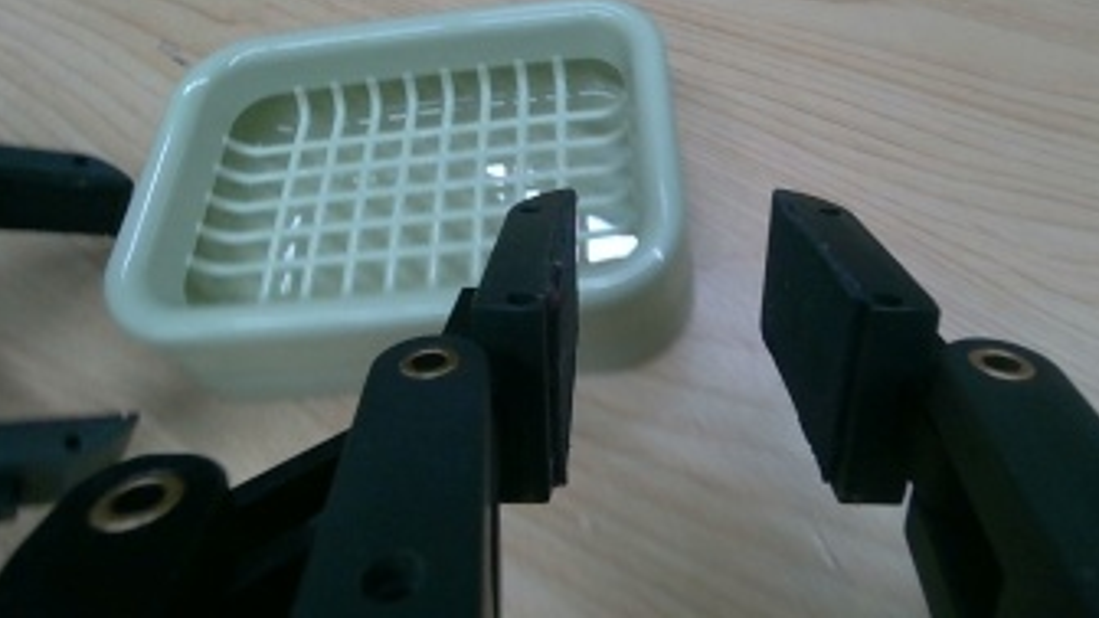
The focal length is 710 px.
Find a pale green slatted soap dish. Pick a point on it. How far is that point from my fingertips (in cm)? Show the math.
Where the fingertips would meet: at (670, 266), depth ≈ 11.2 cm
Pale green slatted soap dish: at (358, 138), depth ≈ 18.5 cm
Forward = object depth − fingertip depth = 18.5 − 11.2 = 7.3 cm
Right of the fingertips ≈ -7.5 cm
Down from the fingertips ≈ -2.9 cm
Distance = √(forward² + right² + down²) = √(7.3² + (-7.5)² + (-2.9)²) = 10.9 cm
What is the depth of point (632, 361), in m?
0.159
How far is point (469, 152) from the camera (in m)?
0.181
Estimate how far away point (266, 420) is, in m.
0.161
